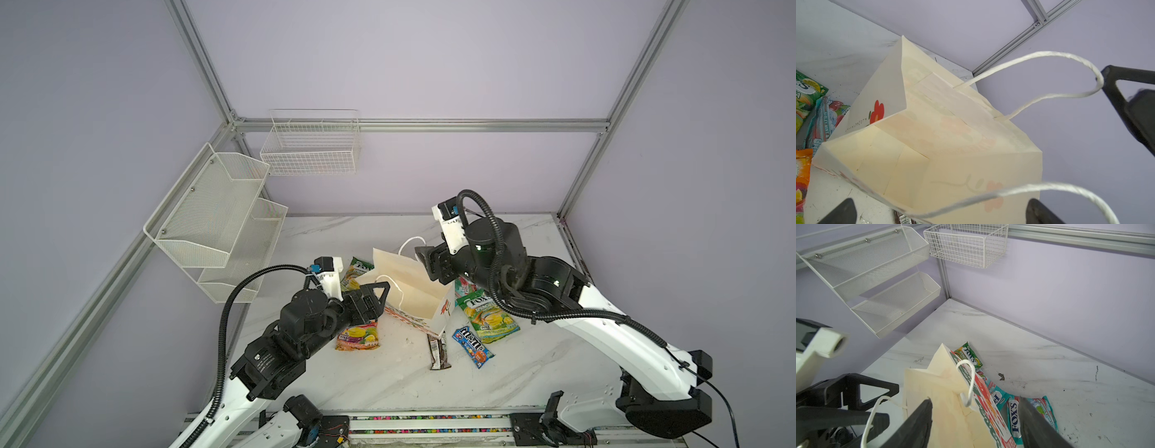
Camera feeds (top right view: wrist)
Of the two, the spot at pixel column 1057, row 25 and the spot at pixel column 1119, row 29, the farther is the spot at pixel column 1057, row 25.
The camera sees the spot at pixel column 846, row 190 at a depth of 29.2 centimeters.
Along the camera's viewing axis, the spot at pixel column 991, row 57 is 95.4 centimeters out.
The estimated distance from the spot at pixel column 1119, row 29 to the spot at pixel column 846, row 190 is 93.5 centimeters.
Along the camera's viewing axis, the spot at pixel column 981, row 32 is 77.4 centimeters out.
